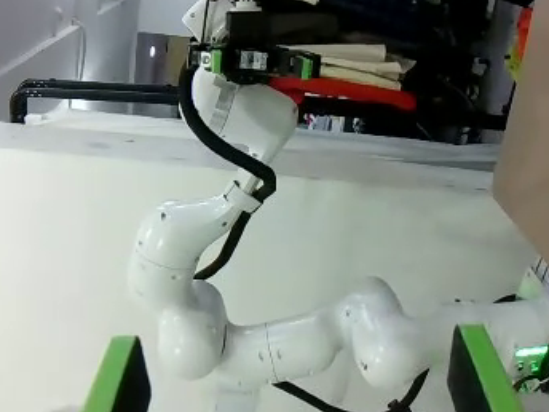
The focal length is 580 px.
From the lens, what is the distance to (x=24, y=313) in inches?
82.80

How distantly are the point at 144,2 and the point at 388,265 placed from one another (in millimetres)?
4532

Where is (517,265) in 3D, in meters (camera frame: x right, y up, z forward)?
(0.979, -0.249, 2.186)

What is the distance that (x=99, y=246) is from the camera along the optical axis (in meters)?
1.998

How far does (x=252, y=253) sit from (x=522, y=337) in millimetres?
1207

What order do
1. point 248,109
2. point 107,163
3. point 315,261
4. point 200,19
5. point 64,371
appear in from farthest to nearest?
point 64,371, point 315,261, point 107,163, point 248,109, point 200,19

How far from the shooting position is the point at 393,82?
6.338ft

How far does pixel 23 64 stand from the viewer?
290.3 centimetres

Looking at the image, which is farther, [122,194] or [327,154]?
[327,154]

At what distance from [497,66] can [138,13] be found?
3.990 meters

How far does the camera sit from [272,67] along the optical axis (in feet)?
2.126

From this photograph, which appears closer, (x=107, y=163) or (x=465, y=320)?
(x=465, y=320)

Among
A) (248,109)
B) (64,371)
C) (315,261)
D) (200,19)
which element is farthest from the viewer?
(64,371)

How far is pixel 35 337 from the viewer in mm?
2156

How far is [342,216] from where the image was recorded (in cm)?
201.9

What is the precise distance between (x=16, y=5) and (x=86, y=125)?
109.2cm

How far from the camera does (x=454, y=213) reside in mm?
2053

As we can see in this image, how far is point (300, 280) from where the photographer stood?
2.118 m

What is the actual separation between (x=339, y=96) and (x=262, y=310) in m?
0.843

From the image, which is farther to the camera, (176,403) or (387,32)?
(176,403)

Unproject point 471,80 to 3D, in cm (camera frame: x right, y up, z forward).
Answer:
(106.9, 67.4, 296.2)

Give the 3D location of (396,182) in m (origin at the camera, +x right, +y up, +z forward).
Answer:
(0.427, 0.080, 1.995)

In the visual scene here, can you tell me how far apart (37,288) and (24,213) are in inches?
12.39
